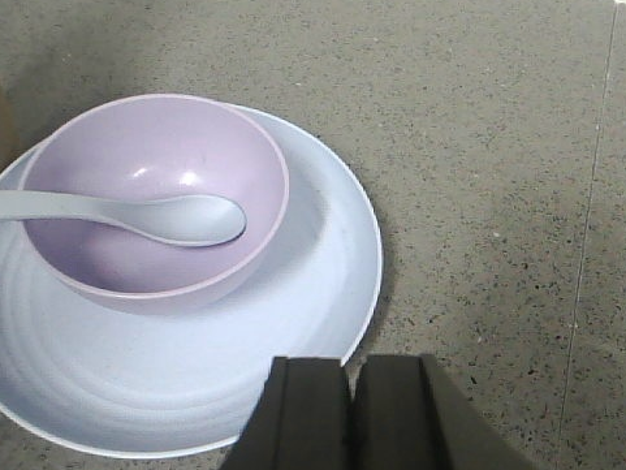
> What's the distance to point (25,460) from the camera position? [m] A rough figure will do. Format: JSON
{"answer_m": 0.31}
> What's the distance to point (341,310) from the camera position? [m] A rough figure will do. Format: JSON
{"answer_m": 0.35}
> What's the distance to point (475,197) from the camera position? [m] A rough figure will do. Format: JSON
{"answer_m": 0.41}
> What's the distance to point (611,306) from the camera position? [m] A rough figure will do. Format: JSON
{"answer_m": 0.37}
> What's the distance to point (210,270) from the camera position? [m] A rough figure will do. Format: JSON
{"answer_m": 0.36}
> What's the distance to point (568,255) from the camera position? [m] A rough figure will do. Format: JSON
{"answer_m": 0.39}
